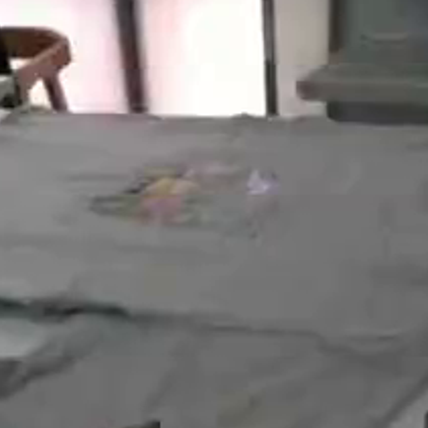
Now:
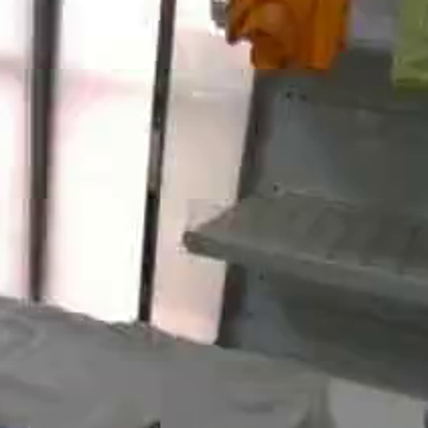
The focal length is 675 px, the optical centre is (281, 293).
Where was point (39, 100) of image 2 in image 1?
[121, 1]
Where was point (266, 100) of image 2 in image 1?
out of view
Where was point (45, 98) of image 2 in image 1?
out of view
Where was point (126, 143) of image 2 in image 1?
[211, 25]
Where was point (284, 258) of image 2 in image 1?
[392, 88]
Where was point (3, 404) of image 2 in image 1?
[246, 166]
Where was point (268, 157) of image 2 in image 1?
[353, 9]
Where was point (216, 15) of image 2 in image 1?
out of view
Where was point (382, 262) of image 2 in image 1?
out of view
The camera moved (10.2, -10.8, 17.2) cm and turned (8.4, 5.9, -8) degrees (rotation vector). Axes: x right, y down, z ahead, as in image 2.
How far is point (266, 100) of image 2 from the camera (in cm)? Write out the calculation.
In image 1: out of view, so can't triangulate
Estimated depth ≈ 141.0 cm
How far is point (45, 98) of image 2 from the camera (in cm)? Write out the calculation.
In image 1: out of view, so can't triangulate
Estimated depth ≈ 182.0 cm
